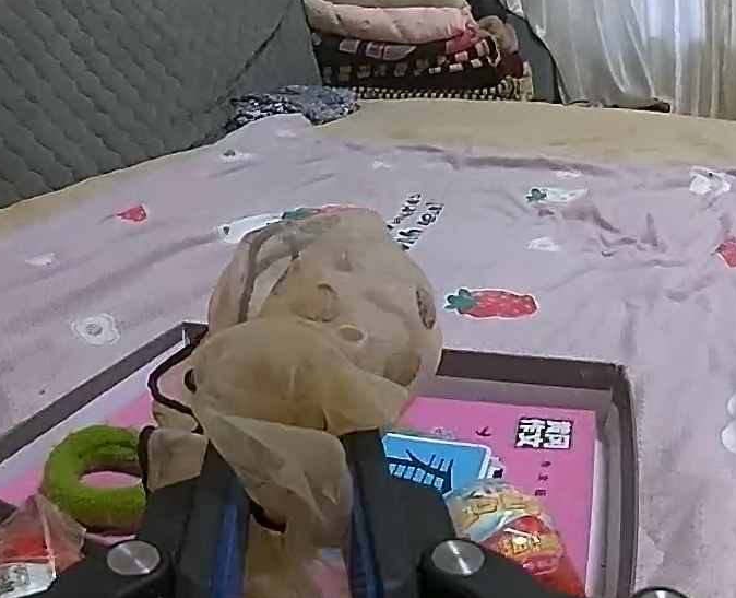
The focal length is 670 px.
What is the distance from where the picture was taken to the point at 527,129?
1.32 meters

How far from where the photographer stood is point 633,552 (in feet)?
0.74

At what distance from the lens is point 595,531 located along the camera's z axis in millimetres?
284

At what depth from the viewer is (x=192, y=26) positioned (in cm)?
137.7

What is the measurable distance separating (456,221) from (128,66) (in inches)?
31.69

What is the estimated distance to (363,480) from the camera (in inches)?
3.64

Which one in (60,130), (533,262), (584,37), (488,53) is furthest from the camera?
(584,37)

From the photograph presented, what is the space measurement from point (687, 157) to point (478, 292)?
0.69 meters

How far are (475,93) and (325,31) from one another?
0.51 meters

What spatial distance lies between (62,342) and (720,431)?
457mm

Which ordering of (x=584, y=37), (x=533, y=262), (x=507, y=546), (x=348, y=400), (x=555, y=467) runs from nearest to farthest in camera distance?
(x=348, y=400) < (x=507, y=546) < (x=555, y=467) < (x=533, y=262) < (x=584, y=37)

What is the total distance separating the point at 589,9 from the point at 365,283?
9.162ft

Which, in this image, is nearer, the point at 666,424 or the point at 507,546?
the point at 507,546

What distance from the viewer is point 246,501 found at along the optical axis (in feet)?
0.31

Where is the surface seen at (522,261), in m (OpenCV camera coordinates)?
(0.148, -0.034, 0.631)

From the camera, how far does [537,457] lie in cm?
34.7

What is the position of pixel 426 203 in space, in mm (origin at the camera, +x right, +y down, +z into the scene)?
(71, -113, 802)

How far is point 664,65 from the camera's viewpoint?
248.1 centimetres

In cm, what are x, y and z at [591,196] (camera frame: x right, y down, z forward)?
(27.7, -12.2, 78.9)

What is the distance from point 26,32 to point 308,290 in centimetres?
108.2

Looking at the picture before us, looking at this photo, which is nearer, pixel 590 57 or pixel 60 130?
pixel 60 130

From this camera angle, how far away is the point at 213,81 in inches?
57.18

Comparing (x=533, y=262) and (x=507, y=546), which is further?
(x=533, y=262)
